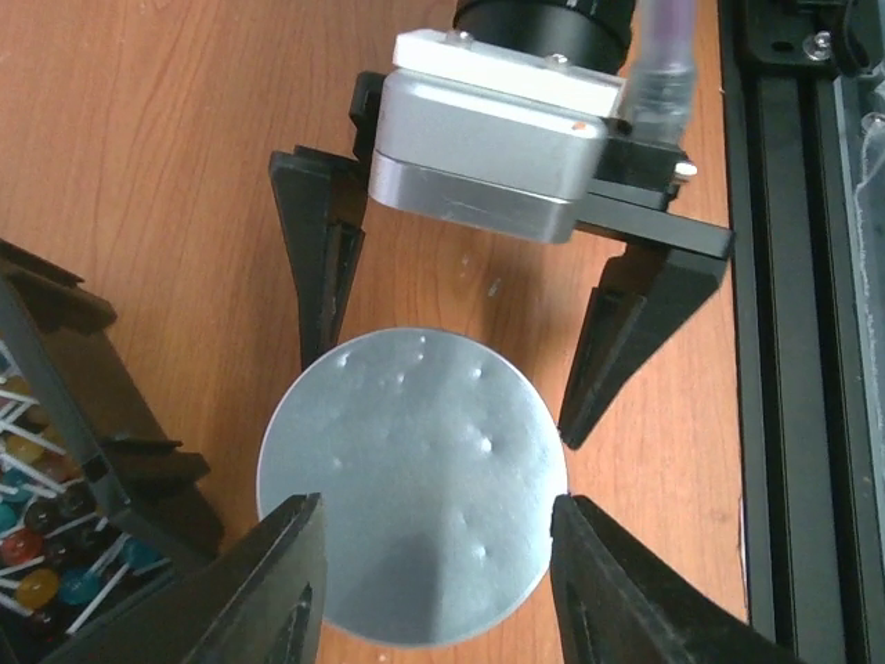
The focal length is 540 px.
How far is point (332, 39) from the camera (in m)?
0.301
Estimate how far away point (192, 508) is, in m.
0.220
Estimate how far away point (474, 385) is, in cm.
15.0
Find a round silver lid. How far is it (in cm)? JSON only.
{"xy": [425, 441], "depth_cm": 14.8}
